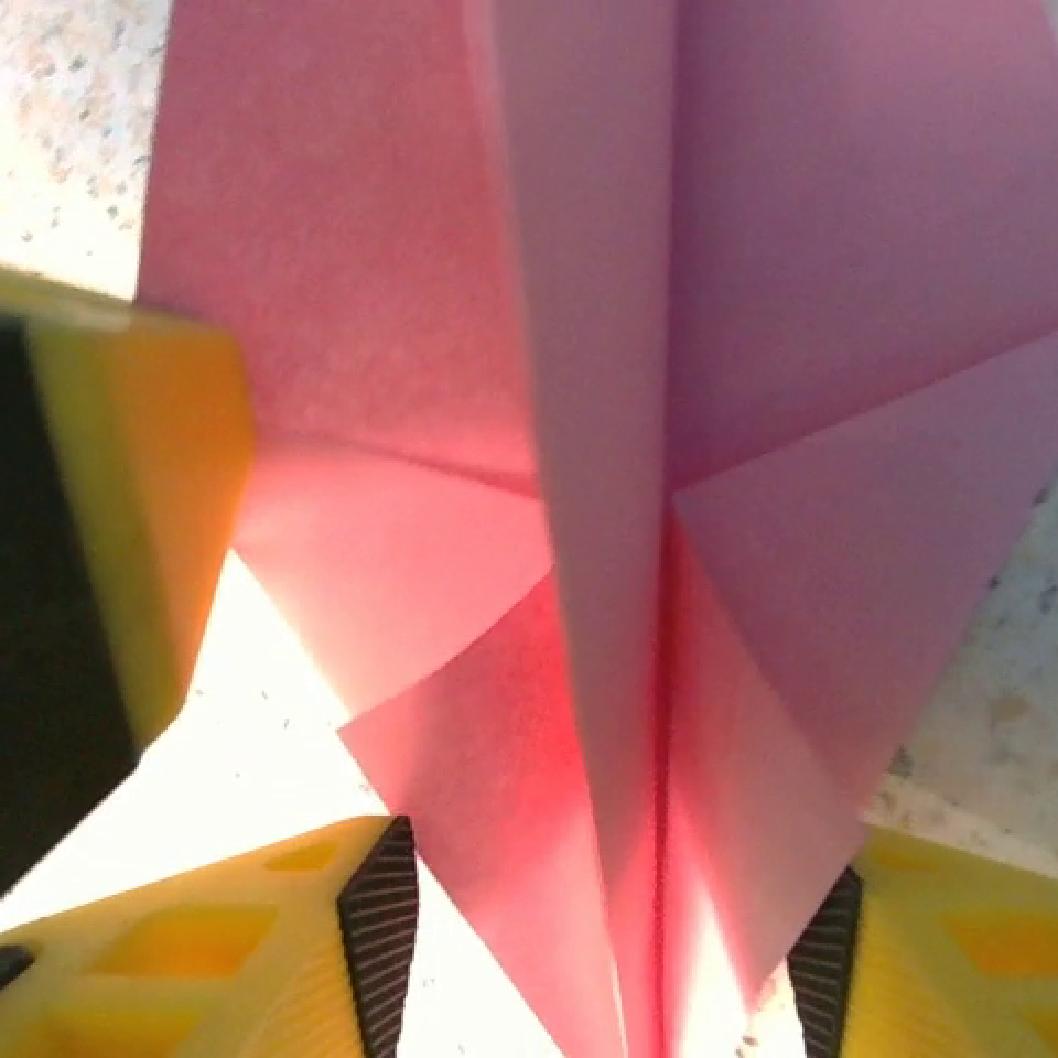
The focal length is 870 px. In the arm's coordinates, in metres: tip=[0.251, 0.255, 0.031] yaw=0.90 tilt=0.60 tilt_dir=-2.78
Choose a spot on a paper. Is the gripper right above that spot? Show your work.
Paper: pixel (682, 331)
Spot straight below the gripper: (618, 839)
Offset right in the image ≈ 0.002 m
Offset up in the image ≈ 0.055 m
Image right, in the arm's axes = (cos(yaw), sin(yaw)) = (cos(0.90), sin(0.90)) = (0.622, 0.783)
Image up, in the arm's axes = (-sin(yaw), cos(yaw)) = (-0.783, 0.622)
Move = offset right * image right + offset up * image up = 0.002 * (0.622, 0.783) + 0.055 * (-0.783, 0.622) = (-0.042, 0.036) m
Target = tip + move = (0.251, 0.255) + (-0.042, 0.036) = (0.209, 0.291) m
Distance to move = sqrt((-0.042)^2 + 0.036^2) = 0.055 m
Lined up (within 0.02 m)? 0.055 >= 0.02, so no
